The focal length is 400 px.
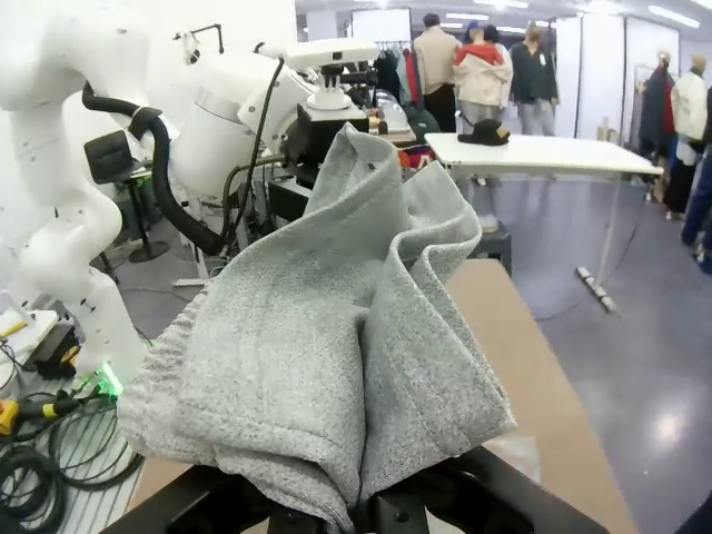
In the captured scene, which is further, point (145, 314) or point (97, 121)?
point (97, 121)

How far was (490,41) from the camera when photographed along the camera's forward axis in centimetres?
328.4

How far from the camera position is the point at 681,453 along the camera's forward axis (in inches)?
45.11

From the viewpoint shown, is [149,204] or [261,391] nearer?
[261,391]

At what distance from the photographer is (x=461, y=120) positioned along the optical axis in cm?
360.8

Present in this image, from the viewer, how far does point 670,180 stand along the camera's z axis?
2928mm

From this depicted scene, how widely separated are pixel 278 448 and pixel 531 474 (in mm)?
429

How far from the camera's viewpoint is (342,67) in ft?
0.95

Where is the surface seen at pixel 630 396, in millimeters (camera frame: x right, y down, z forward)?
(1215, 511, 1459)

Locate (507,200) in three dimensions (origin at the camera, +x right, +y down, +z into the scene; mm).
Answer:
(1384, -739, 3489)

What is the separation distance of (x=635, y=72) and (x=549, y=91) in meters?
1.25

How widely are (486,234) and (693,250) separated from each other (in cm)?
204.1

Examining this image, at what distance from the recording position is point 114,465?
590 mm

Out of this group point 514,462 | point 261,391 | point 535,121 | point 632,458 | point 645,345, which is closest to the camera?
point 261,391

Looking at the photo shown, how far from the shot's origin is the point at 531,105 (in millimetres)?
3720

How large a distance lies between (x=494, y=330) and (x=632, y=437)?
122.0 cm

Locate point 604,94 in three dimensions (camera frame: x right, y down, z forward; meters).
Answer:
(3.135, -2.370, 4.050)

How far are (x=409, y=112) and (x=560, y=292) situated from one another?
208.6cm

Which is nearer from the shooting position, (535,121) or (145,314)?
(145,314)

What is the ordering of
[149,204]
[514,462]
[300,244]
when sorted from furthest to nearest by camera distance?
[149,204] > [514,462] > [300,244]

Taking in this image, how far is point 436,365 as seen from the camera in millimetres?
100

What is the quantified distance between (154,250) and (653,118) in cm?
461.2

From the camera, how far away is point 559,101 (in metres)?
3.76
